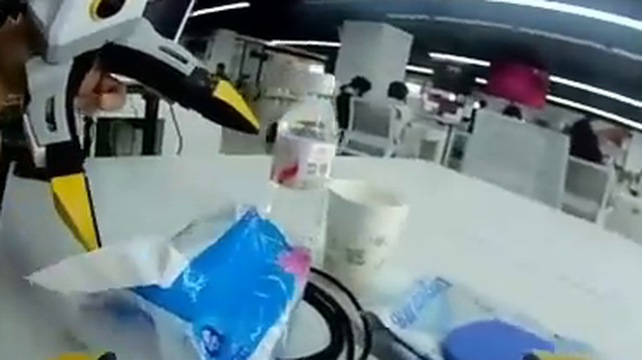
Tearing strips off a print of this image starting at its top, which of the tissue pack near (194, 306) or the paper cup is torn away first? the paper cup
To have a horizontal scan of the image reach the paper cup only after the tissue pack, should it begin at the right or left edge? left
Which way could the tissue pack slide in the image and risk hitting the paper cup, left or right? right
